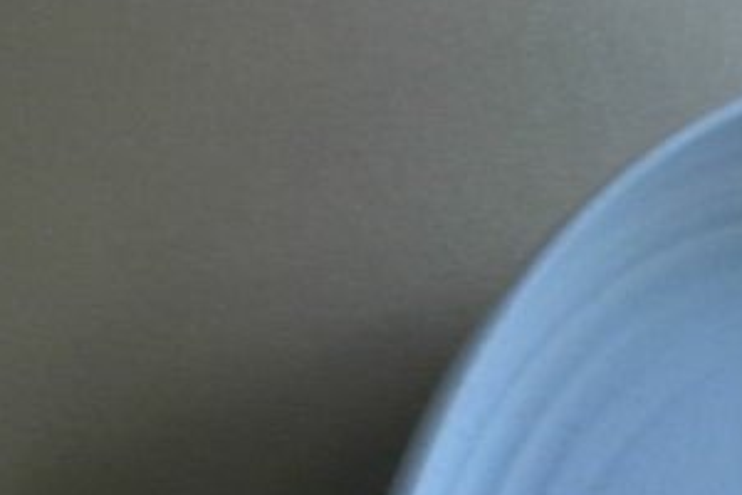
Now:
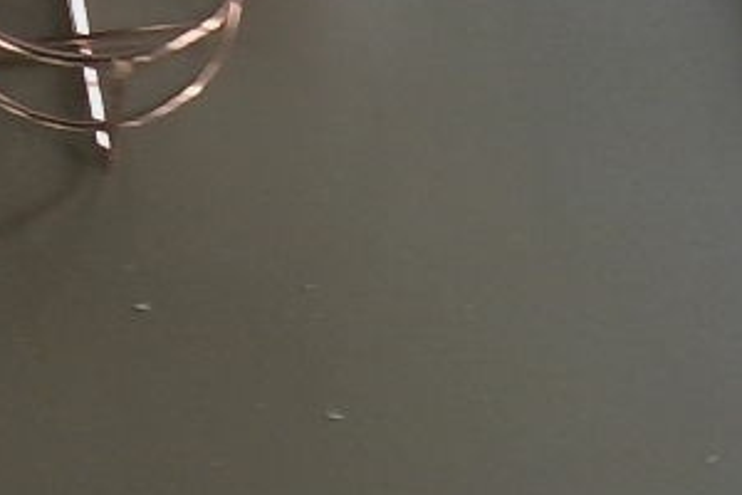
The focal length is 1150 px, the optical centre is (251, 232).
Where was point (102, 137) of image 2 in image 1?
out of view
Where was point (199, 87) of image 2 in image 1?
out of view
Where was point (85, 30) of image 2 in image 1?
out of view
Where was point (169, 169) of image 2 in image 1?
out of view
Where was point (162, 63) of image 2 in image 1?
out of view
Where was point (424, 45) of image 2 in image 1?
out of view
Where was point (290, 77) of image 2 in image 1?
out of view
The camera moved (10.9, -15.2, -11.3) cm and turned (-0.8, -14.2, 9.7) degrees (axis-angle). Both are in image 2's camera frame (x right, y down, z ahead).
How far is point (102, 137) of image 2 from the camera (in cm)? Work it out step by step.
Same point in image 1: out of view, so can't triangulate
Estimated depth ≈ 36.7 cm
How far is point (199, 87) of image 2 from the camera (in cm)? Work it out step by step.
Same point in image 1: out of view, so can't triangulate
Estimated depth ≈ 37.3 cm
